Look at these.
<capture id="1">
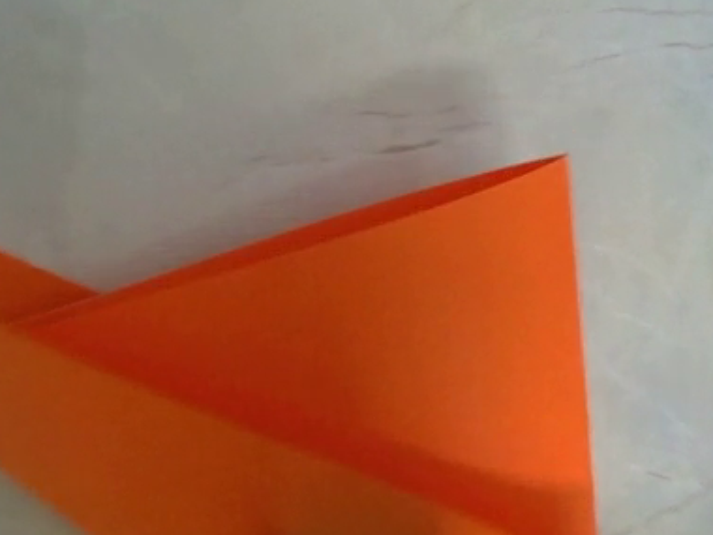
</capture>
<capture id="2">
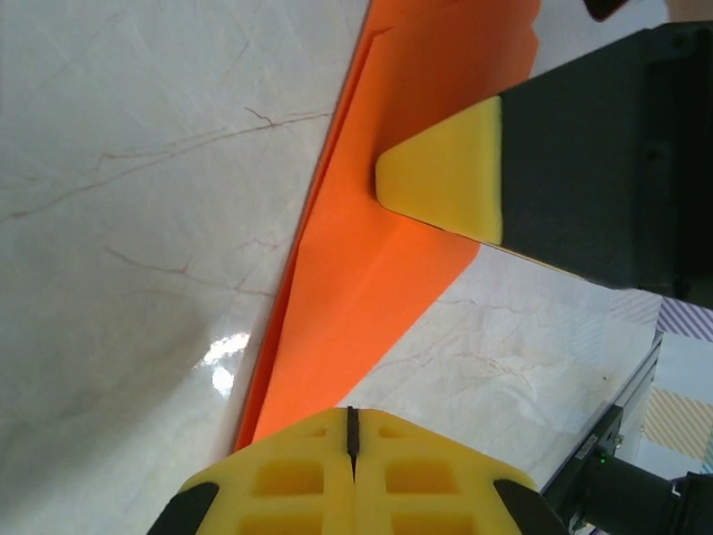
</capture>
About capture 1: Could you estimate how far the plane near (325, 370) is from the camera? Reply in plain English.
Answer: Looks like 9.9 cm.
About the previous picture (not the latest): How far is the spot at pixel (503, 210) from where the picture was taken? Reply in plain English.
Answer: Its depth is about 10.9 cm.
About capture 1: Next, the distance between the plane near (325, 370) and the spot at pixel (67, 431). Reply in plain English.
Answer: ~3.3 cm
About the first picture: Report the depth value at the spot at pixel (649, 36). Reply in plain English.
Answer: 11.8 cm.
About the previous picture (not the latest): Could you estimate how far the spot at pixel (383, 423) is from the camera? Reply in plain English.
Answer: 10.4 cm from the camera.
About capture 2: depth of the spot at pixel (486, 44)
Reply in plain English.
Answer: I'd say 15.6 cm.
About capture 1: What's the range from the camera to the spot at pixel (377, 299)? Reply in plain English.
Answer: Its depth is about 10.1 cm.
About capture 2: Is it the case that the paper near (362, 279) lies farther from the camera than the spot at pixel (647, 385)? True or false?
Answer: False
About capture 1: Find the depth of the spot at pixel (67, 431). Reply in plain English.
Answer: Somewhere near 8.5 cm.
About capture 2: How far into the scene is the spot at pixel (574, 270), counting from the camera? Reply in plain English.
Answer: Estimated at 10.4 cm.
